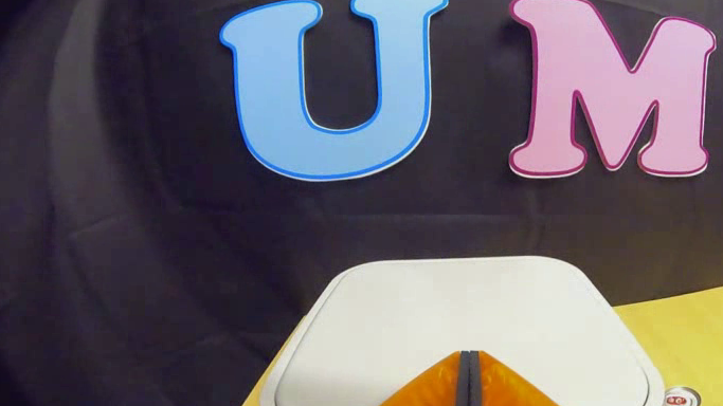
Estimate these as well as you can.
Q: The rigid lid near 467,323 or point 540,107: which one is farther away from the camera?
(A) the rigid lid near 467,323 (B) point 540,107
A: B
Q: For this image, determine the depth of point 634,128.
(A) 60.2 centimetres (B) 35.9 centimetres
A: B
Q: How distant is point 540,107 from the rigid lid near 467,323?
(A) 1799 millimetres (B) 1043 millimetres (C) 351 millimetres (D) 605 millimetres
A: C
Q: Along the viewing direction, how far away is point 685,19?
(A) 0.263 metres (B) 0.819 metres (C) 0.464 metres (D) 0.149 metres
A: A
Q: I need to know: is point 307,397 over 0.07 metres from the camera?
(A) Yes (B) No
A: A
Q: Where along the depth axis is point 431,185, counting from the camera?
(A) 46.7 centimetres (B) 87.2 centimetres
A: A
